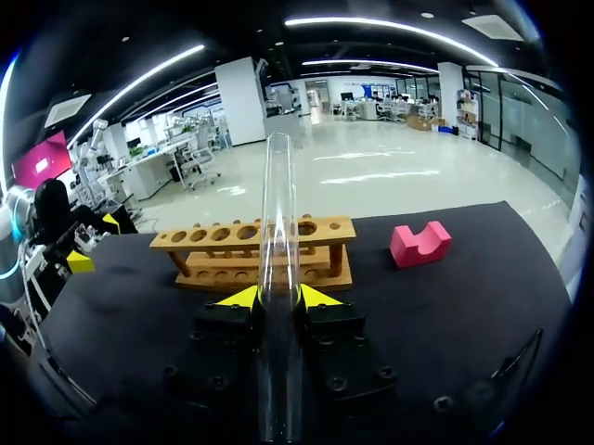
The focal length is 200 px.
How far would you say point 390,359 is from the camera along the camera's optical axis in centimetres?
12.8

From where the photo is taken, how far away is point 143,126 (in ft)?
16.033

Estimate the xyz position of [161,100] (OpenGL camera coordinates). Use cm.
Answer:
(-398.1, 374.4, -462.2)

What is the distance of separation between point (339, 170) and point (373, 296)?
260.2 centimetres

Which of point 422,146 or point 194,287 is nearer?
point 194,287

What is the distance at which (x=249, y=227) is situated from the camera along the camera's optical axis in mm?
205

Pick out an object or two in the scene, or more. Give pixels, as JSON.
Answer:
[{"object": "wooden rack", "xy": [209, 253]}, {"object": "test tube", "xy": [279, 233]}]

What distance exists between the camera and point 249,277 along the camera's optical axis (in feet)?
0.778

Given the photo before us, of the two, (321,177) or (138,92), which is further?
(138,92)

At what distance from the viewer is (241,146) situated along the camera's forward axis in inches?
191.26

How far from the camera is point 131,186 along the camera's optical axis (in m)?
2.940

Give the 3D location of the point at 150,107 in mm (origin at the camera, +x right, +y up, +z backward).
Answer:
(-4445, 3617, -4635)

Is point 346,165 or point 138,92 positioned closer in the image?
point 346,165

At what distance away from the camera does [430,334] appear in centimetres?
13.3

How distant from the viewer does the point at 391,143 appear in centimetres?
330.2

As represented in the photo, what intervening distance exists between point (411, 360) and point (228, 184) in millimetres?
2911

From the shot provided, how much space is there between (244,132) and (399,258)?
5.125 metres

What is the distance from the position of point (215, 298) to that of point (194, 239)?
8.4cm
